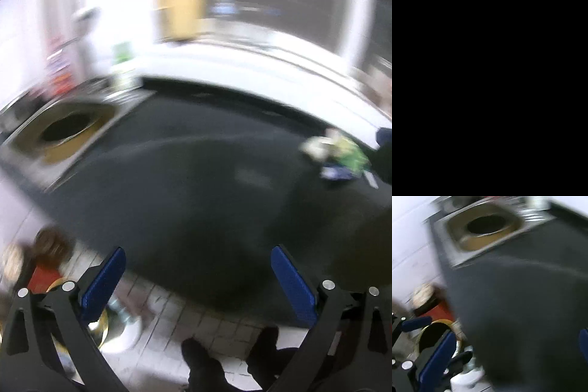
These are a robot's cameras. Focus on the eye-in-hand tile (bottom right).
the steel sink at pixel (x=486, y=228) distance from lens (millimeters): 696
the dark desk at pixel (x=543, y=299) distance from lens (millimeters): 352
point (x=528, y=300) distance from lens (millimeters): 362
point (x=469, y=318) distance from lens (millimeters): 383
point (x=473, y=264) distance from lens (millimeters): 496
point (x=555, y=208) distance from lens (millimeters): 549
